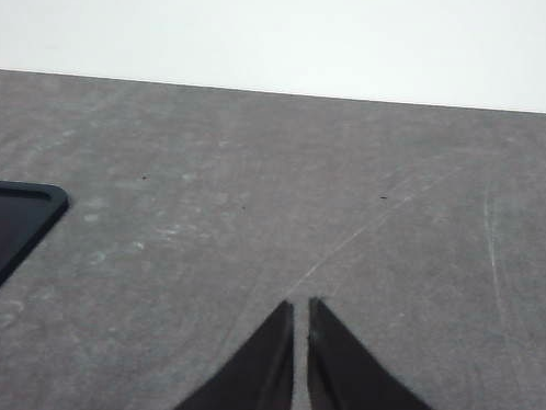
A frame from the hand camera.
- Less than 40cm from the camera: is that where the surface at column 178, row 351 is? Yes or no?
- Yes
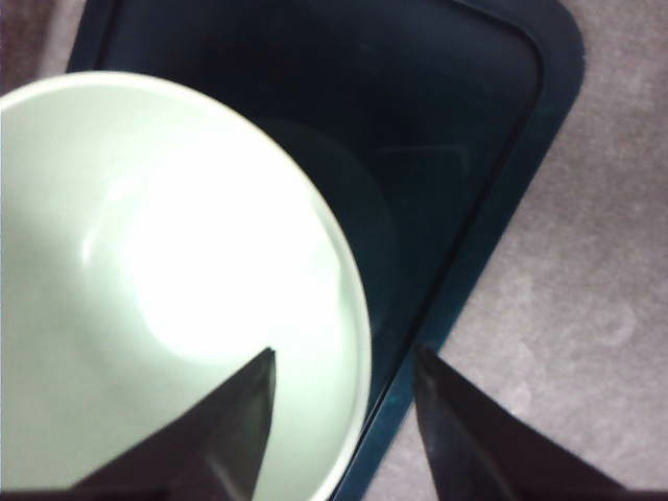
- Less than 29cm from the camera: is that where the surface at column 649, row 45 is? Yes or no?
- Yes
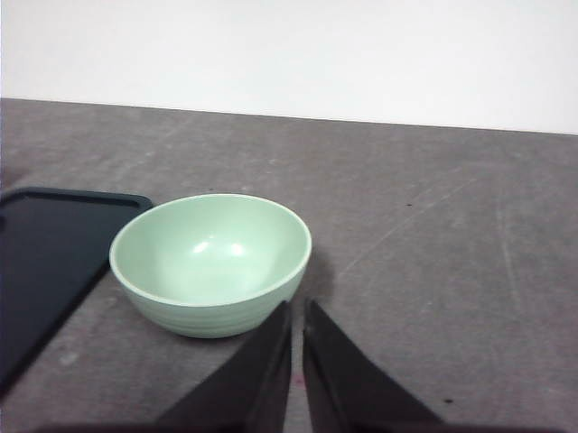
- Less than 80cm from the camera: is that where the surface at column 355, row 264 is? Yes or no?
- Yes
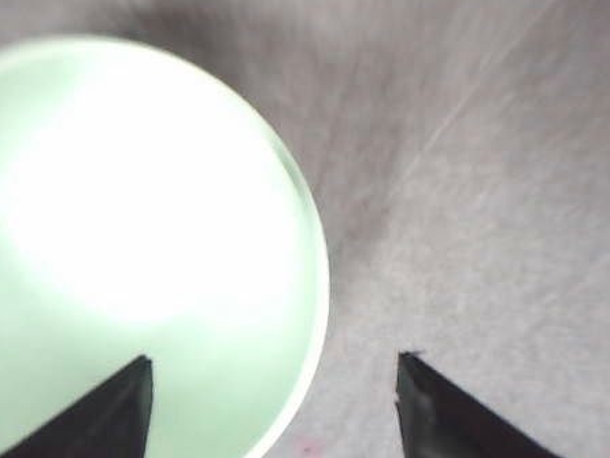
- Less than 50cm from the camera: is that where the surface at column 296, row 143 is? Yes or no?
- Yes
